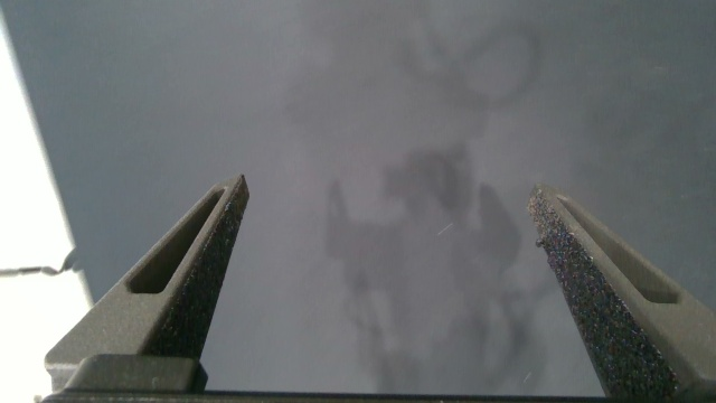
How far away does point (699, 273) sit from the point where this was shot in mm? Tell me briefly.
227 mm.
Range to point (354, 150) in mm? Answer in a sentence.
The depth is 255 mm.
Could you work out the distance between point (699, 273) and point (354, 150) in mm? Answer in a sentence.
I get 234 mm.
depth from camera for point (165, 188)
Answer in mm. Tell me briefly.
Roughly 284 mm from the viewpoint.
